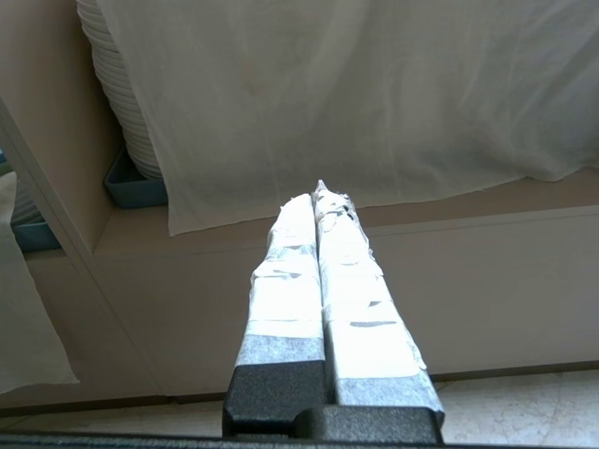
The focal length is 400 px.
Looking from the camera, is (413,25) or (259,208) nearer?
(413,25)

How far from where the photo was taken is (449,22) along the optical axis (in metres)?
0.43

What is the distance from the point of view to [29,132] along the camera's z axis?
393 millimetres

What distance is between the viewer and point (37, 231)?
470 mm

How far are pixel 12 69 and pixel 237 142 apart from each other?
0.777ft

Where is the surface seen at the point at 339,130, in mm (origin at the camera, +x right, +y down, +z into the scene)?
(48, -113, 488)

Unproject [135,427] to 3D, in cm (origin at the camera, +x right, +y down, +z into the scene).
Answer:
(-30.7, 37.9, 72.9)

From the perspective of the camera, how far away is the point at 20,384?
1.963ft

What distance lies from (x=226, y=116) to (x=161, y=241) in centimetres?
17.3

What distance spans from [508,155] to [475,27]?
0.521 feet

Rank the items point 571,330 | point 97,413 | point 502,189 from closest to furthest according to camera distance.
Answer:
point 502,189, point 571,330, point 97,413

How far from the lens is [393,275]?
53.0cm

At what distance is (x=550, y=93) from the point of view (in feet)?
1.58

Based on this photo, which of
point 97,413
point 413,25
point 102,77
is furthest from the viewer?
point 97,413

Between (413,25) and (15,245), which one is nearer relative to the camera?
(413,25)

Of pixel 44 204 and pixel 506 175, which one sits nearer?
pixel 44 204

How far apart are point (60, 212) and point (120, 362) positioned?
29.6 cm

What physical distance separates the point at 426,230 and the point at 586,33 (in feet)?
0.89

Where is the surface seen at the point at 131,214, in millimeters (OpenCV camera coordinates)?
(-227, -14, 532)

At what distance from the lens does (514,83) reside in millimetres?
471

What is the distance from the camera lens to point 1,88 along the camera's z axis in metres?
0.36

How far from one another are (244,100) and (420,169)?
22.9cm

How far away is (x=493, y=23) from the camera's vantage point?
43.3 cm
